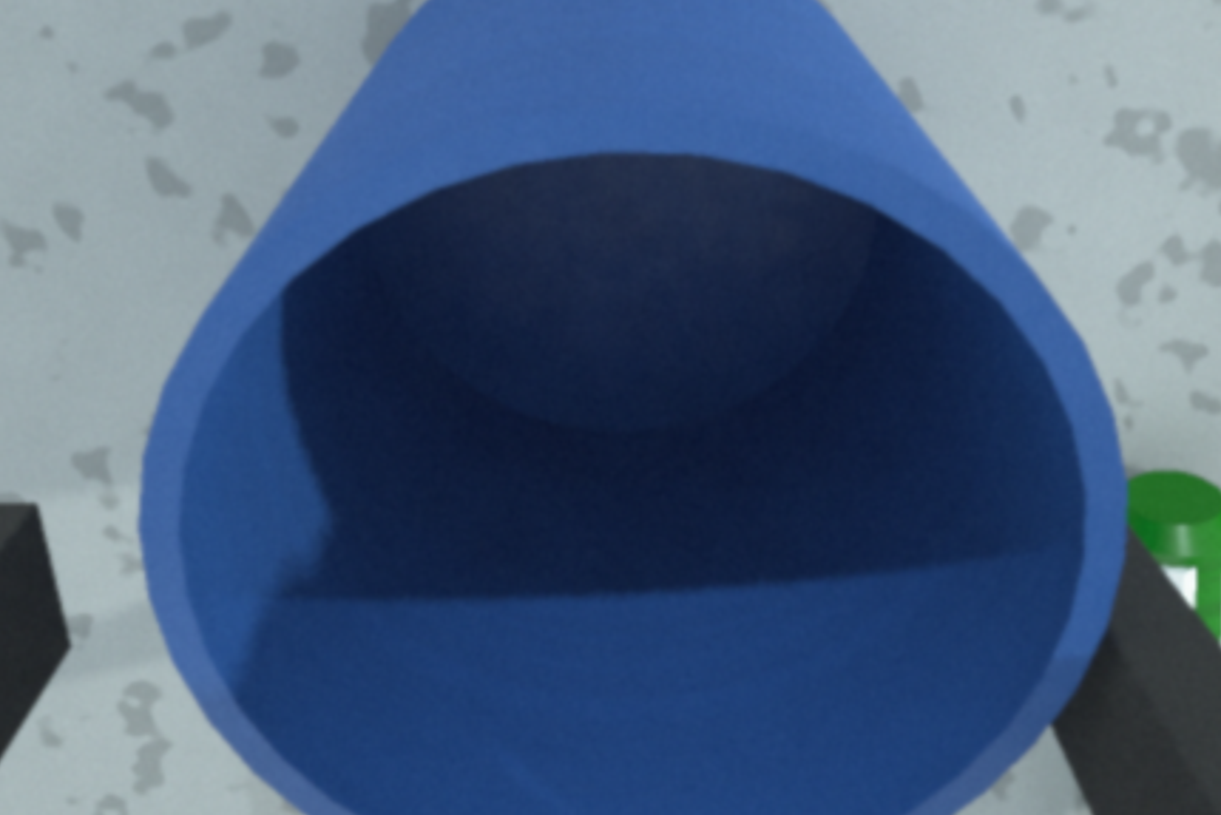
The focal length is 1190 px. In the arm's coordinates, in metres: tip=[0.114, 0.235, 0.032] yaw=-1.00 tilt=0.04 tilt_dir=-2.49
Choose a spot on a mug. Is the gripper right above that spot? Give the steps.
Mug: at (631, 452)
Where the gripper would land: (552, 335)
Offset right in the image ≈ 0.011 m
Offset up in the image ≈ -0.016 m
Image right, in the arm's axes = (cos(yaw), sin(yaw)) = (cos(-1.00), sin(-1.00)) = (0.540, -0.841)
Image up, in the arm's axes = (-sin(yaw), cos(yaw)) = (0.841, 0.540)
Move = offset right × image right + offset up × image up = 0.011 × (0.540, -0.841) + (-0.016) × (0.841, 0.540) = (-0.008, -0.018) m
Goal = tip + move = (0.114, 0.235) + (-0.008, -0.018) = (0.106, 0.217) m
Distance to move = √((-0.008)² + (-0.018)²) = 0.01970 m
Lined up (within 0.02 m)? 0.01970 < 0.02, so yes
